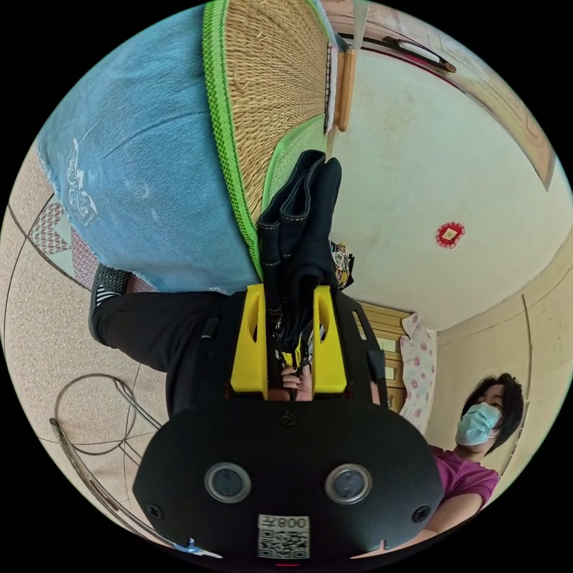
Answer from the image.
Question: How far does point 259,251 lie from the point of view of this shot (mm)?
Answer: 199 millimeters.

